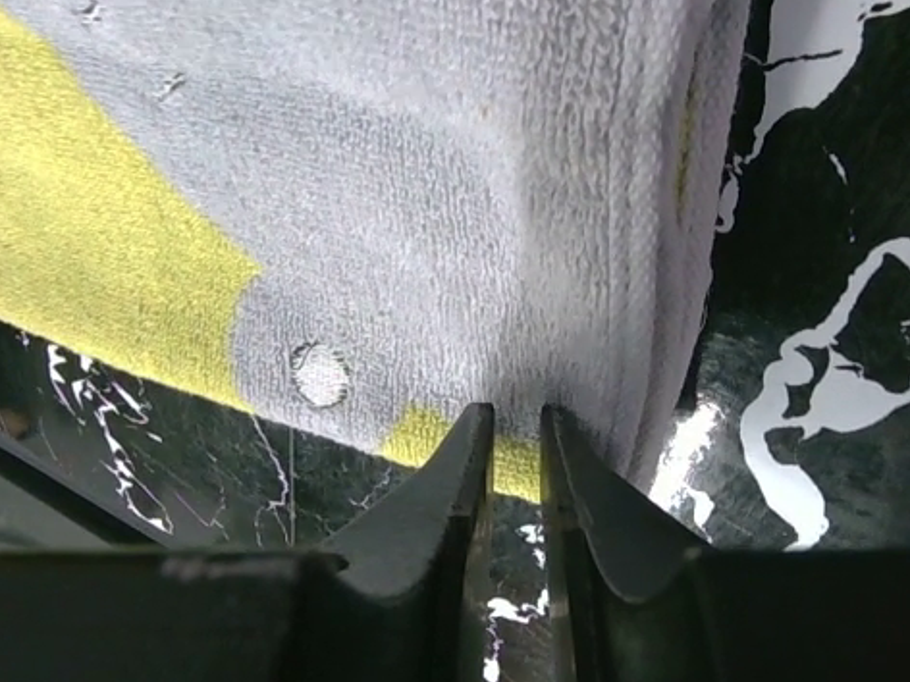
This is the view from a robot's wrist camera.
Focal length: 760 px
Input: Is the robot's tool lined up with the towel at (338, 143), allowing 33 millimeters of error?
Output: no
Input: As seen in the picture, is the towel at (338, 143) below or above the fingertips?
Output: above
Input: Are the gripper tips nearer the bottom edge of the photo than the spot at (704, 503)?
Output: no
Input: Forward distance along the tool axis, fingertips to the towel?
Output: about 27 millimeters
